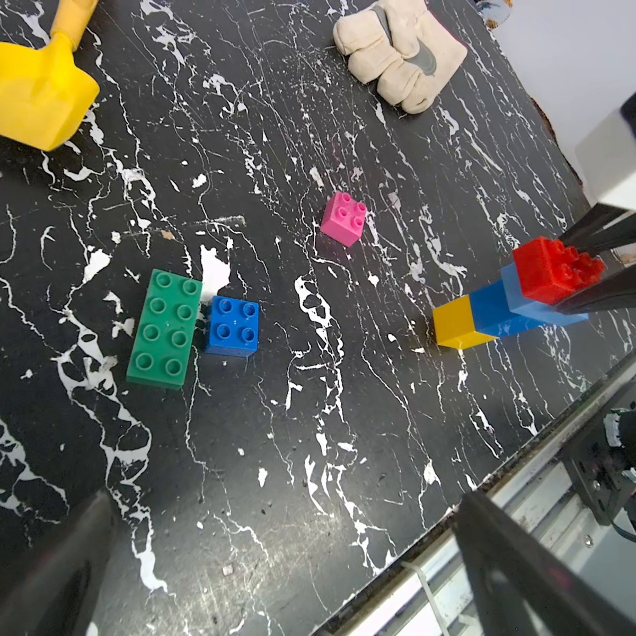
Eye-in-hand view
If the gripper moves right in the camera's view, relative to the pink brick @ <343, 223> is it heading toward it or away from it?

toward it

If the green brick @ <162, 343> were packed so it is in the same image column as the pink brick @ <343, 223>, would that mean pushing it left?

no

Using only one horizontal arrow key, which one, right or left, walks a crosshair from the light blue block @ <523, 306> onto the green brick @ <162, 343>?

left

